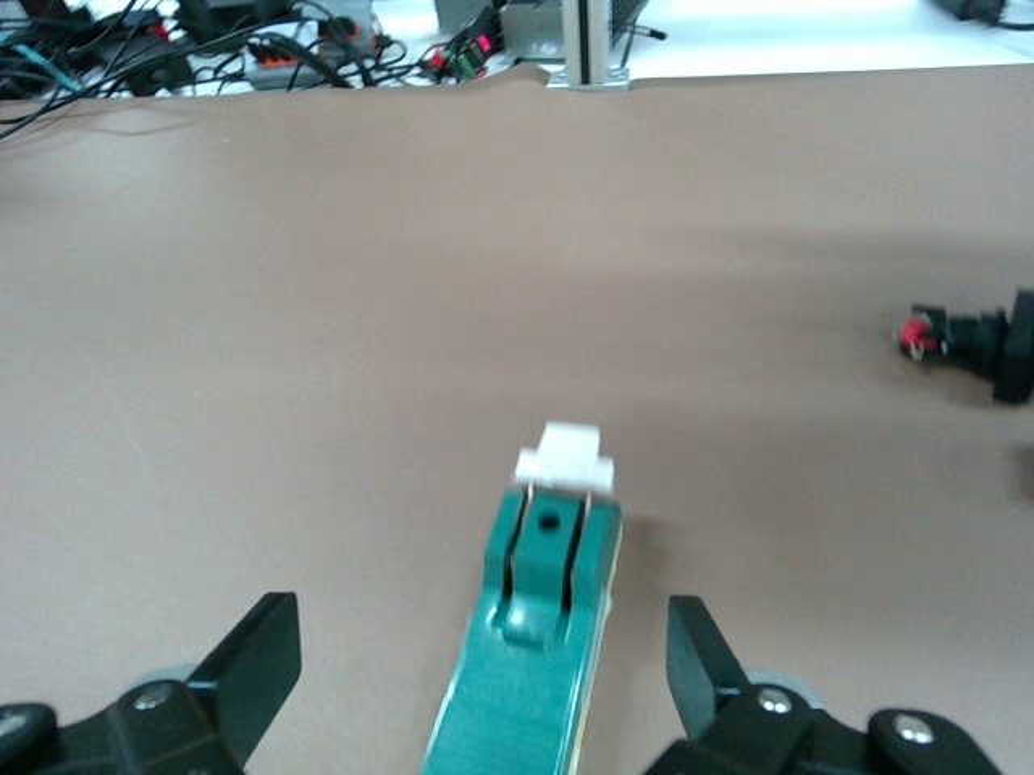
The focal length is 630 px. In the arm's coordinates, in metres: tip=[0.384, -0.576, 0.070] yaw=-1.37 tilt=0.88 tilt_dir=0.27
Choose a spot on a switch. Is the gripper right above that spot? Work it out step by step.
Switch: at (533, 646)
Going straight down, the gripper lands at: (507, 702)
Offset right in the picture ≈ 0.009 m
Offset up in the picture ≈ 0.018 m
Picture right, in the arm's axes = (cos(yaw), sin(yaw)) = (cos(-1.37), sin(-1.37)) = (0.199, -0.980)
Picture up, in the arm's axes = (-sin(yaw), cos(yaw)) = (0.980, 0.199)
Move = offset right × picture right + offset up × picture up = 0.009 × (0.199, -0.980) + 0.018 × (0.980, 0.199) = (0.019, -0.005) m
Goal = tip + move = (0.384, -0.576) + (0.019, -0.005) = (0.403, -0.581) m
Distance to move = √(0.019² + (-0.005)²) = 0.01965 m
Lined up (within 0.02 m)? 0.01965 < 0.02, so yes
